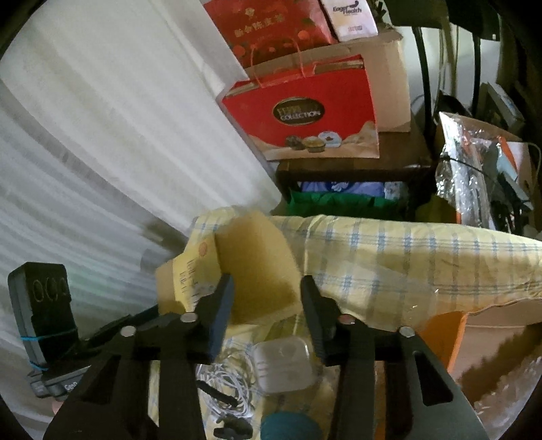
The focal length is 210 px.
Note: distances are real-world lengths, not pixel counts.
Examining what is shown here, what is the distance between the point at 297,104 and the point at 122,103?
1.067ft

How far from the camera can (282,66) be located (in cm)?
35.9

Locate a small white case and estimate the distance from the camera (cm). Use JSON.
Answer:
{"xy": [283, 367], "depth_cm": 16.7}

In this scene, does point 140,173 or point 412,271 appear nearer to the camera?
point 412,271

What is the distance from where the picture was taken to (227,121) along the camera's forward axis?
36.3 cm

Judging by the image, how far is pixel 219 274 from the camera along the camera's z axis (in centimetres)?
13.9

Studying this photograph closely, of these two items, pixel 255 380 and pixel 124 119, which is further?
pixel 124 119

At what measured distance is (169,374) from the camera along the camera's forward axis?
1.83 inches

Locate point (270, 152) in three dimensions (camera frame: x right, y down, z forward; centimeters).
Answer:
(1.5, -19.7, 54.9)

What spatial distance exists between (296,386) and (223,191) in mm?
372

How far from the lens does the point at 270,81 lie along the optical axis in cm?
35.5

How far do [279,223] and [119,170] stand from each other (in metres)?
0.231

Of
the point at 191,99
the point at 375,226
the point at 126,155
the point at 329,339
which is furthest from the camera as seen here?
the point at 191,99

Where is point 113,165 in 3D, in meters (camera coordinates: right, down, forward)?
(-0.205, -0.080, 0.220)

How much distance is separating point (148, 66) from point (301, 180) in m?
0.465

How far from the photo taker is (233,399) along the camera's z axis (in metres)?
0.161

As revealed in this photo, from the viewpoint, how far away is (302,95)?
1.150ft

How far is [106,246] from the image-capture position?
13.26 inches
